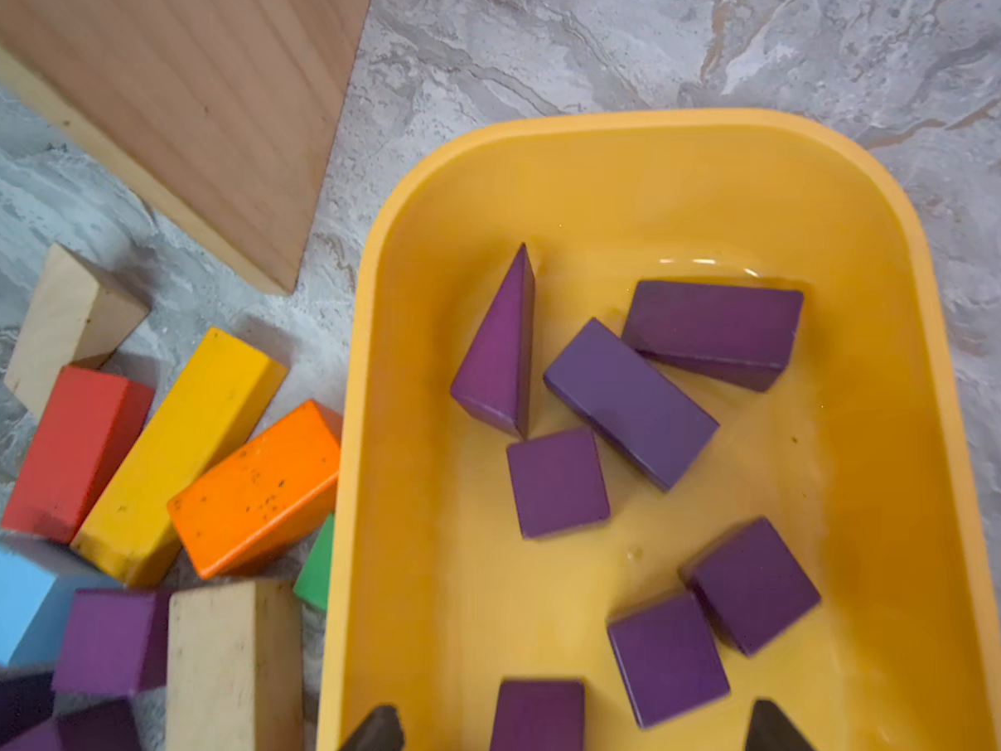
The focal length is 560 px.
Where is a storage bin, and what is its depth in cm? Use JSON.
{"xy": [424, 534], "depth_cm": 19.0}
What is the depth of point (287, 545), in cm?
20.8
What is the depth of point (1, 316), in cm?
24.3
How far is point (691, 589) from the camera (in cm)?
17.3
